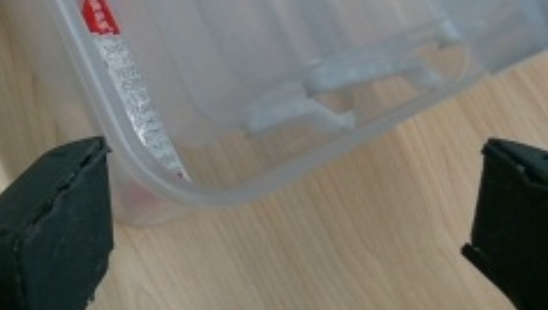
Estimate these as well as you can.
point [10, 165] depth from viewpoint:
21.5 cm.
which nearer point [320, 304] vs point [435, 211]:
Point [320, 304].
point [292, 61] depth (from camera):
27.8 cm.
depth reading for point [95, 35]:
22.1 cm.
